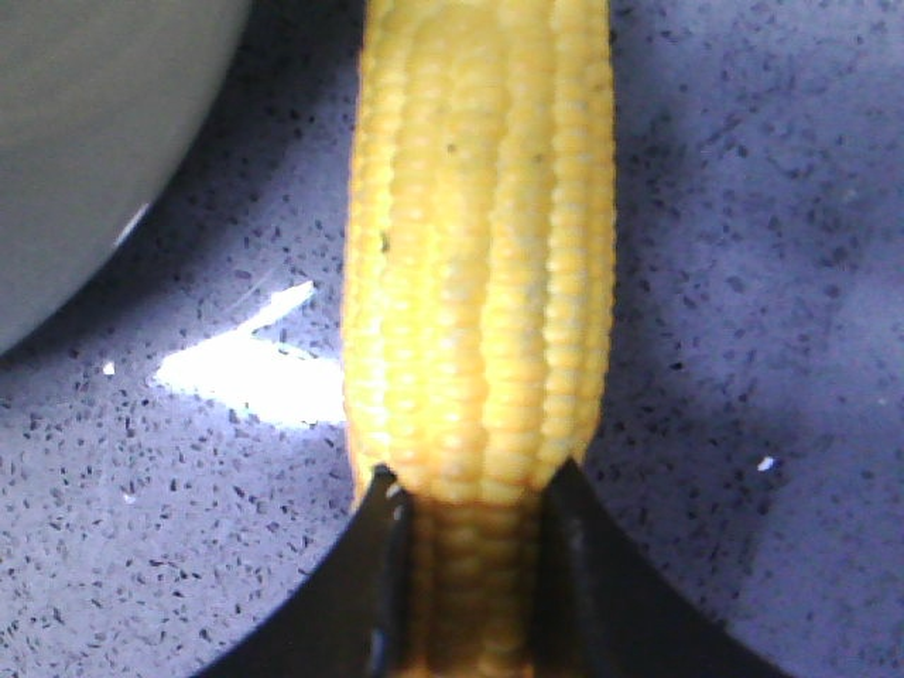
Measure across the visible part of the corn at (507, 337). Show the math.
Real size ≈ 4.3 cm
Edge pixels: (342, 331), (606, 342)
Size in pixels = √((606 - 342)² + (342 - 331)²) = 264 px
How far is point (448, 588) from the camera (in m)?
0.101
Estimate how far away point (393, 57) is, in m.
0.105
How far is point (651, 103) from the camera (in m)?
0.146
